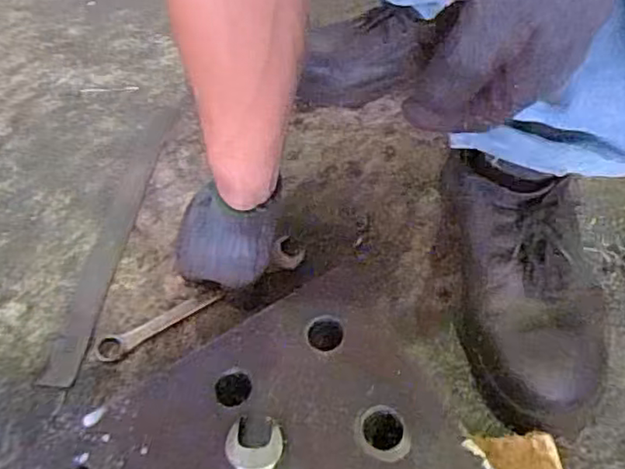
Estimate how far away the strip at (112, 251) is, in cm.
61.8
